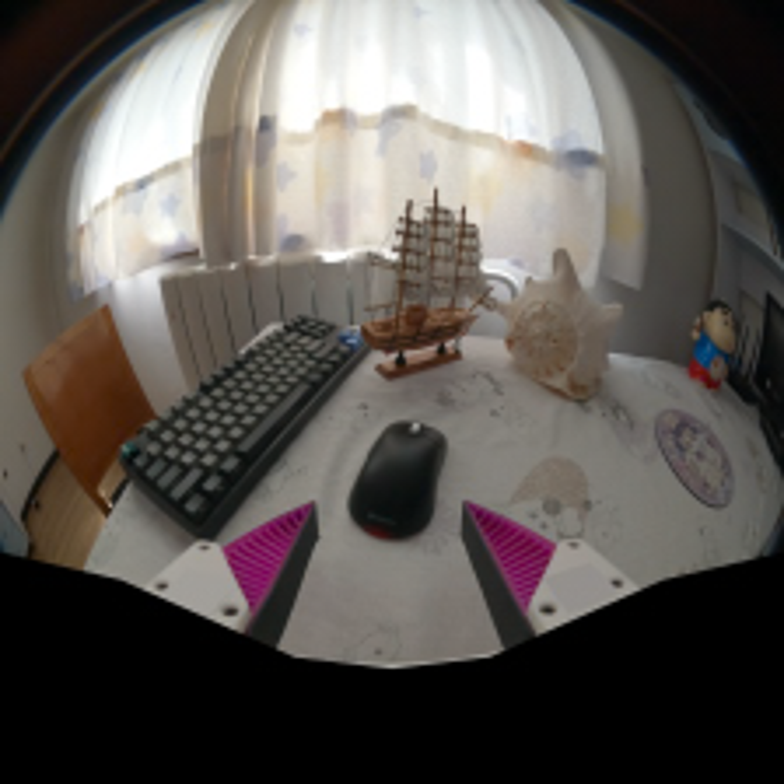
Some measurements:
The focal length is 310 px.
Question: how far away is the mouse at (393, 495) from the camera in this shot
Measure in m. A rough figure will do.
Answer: Estimated at 0.22 m.

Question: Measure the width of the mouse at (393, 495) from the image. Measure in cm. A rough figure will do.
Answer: I'd say 6 cm.

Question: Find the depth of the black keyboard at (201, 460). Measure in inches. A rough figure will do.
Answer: 9 in, roughly.

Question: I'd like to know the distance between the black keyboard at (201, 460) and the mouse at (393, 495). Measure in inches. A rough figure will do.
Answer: Estimated: 6 in.

